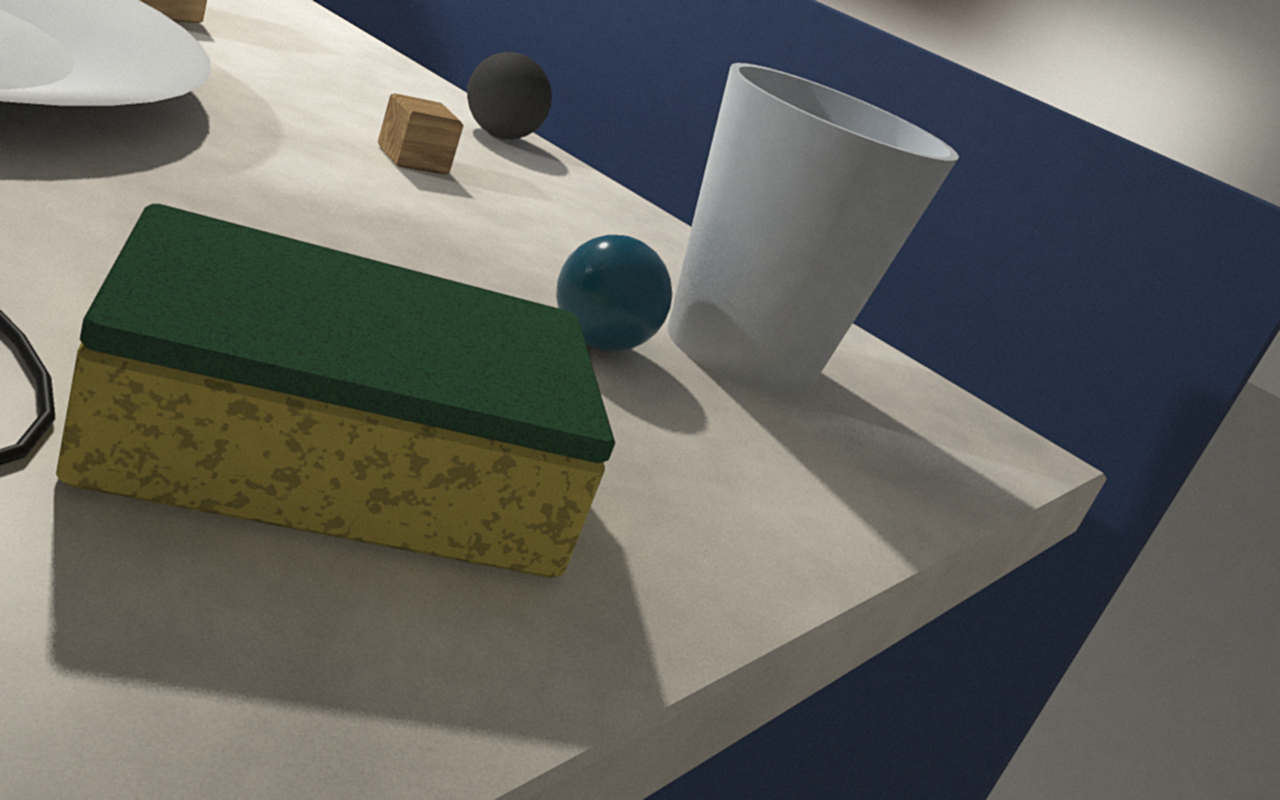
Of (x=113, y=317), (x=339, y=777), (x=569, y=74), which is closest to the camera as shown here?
(x=339, y=777)

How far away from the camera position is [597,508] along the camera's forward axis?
32.3cm

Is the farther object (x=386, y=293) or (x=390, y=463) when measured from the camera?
(x=386, y=293)

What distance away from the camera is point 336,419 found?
255mm

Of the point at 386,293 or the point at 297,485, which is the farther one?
the point at 386,293

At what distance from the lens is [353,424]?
0.26 metres

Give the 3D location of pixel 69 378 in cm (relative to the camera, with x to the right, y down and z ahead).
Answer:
(-13.6, -0.5, 29.0)

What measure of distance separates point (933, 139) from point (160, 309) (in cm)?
29.2

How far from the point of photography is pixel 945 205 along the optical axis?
2.079ft

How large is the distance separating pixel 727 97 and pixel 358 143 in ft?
0.62

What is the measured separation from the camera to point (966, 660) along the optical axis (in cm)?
65.8

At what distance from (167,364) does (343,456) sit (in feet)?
0.13

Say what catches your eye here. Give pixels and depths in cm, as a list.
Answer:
- ball [615,291]: 39.5 cm
- sponge [334,397]: 25.3 cm

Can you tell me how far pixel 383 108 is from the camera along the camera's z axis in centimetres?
59.4

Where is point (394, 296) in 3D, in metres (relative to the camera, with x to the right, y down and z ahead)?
(-0.061, -0.026, 0.300)

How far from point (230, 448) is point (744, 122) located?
0.22m

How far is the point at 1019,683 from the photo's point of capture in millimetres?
641

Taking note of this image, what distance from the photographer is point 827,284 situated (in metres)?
0.42
